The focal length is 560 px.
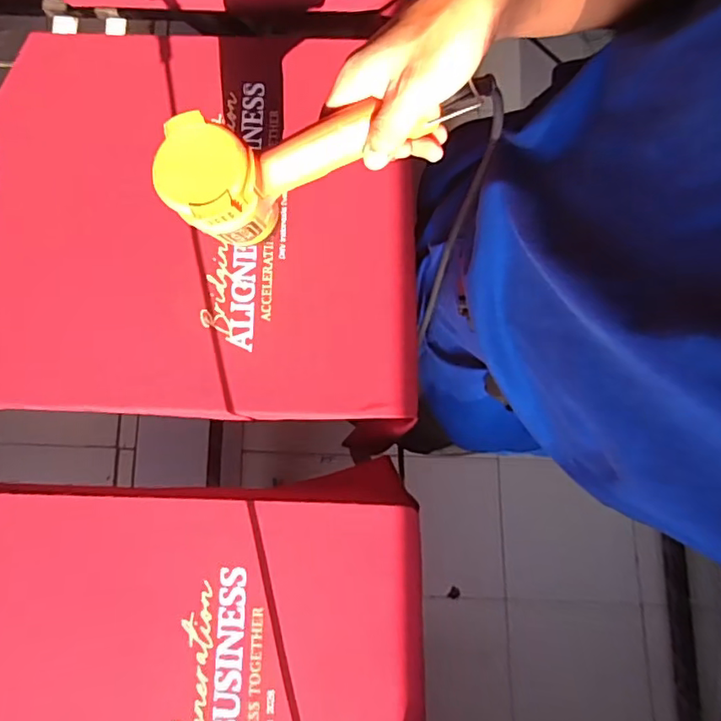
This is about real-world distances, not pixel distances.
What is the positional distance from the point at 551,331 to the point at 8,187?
51.9 centimetres

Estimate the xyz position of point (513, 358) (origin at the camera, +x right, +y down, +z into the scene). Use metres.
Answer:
(0.105, -0.005, 0.428)

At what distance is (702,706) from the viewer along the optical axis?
4.300ft

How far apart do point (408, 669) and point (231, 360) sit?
31.3cm

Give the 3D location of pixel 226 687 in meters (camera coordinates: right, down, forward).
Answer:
(-0.122, 0.276, 0.508)

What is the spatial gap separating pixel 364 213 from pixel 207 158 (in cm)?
25.6

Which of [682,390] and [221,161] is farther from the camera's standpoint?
[221,161]

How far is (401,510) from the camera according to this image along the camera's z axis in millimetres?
544

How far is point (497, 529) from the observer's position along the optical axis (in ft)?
4.871

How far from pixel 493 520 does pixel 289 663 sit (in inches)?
40.74

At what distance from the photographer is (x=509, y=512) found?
1.491m

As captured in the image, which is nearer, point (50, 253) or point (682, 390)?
point (682, 390)

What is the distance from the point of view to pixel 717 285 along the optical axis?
0.857 ft

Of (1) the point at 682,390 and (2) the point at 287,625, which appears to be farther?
(2) the point at 287,625

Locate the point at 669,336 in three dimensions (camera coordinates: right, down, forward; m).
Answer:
(0.133, -0.014, 0.274)

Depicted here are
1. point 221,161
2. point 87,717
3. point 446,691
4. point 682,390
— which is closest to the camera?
point 682,390

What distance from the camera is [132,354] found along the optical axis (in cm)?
52.8

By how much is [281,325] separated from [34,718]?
0.401 m

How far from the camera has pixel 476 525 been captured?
1481mm

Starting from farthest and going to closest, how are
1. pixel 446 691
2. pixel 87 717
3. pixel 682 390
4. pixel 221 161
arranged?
pixel 446 691 → pixel 87 717 → pixel 221 161 → pixel 682 390

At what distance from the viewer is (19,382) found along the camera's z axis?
49.4cm

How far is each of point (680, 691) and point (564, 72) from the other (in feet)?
4.357

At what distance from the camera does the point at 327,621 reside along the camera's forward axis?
1.749 ft
